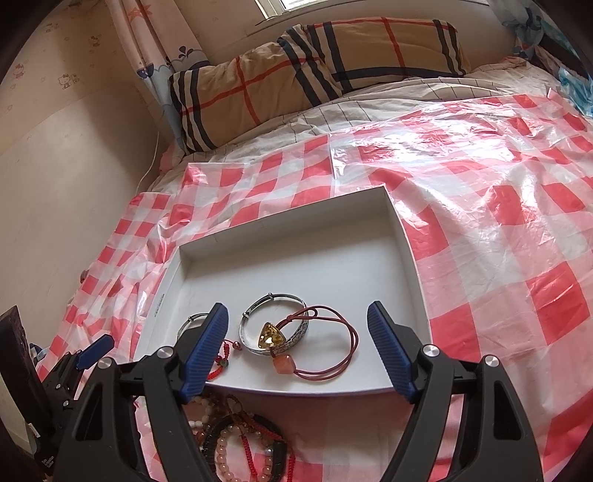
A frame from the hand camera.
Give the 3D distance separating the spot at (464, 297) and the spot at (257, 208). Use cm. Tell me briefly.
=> Around 30.3 centimeters, point to point.
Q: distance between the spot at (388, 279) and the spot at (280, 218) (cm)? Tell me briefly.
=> Somewhere around 13.5 centimeters.
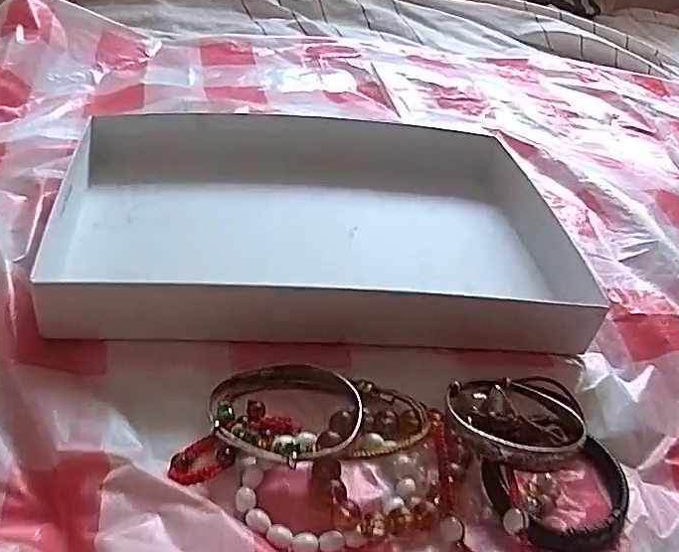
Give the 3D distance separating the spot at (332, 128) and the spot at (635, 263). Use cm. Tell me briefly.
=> Around 22.7 centimeters, point to point.
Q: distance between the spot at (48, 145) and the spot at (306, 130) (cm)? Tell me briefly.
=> Somewhere around 20.9 centimeters.
